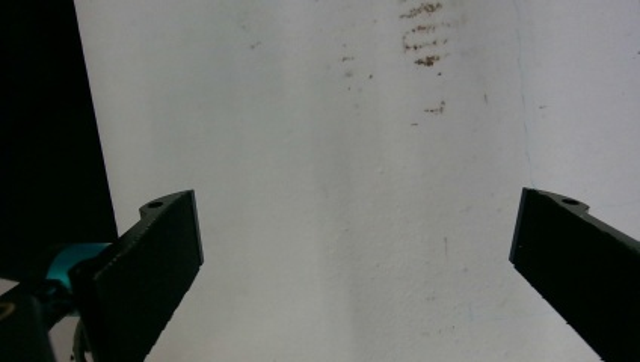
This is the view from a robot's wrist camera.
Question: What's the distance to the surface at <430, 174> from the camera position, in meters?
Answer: 0.231 m

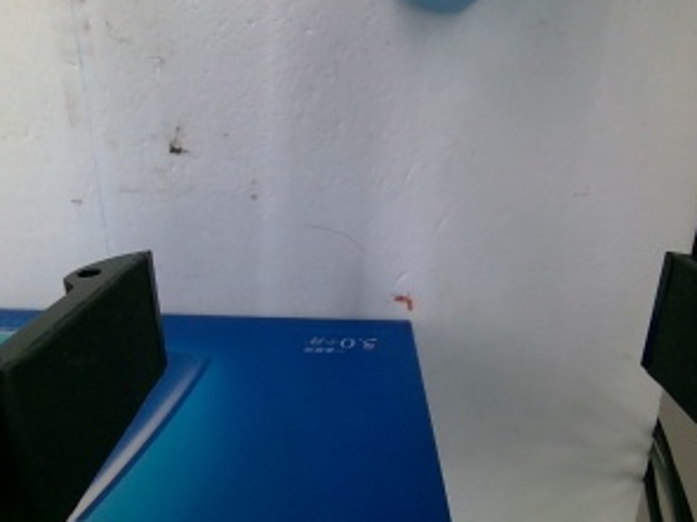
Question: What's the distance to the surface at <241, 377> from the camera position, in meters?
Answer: 0.210 m

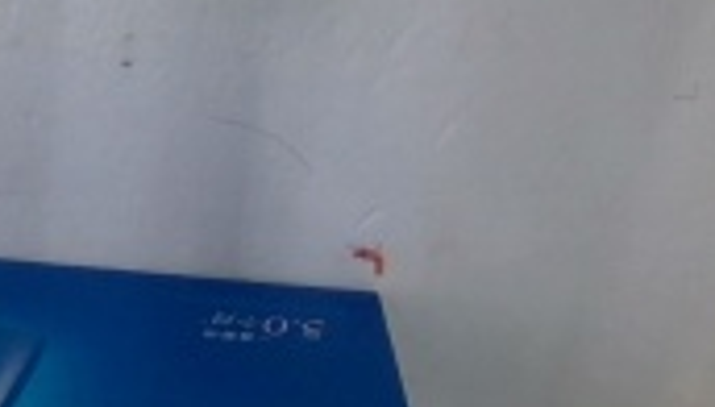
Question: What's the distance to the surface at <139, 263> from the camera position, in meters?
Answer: 0.269 m

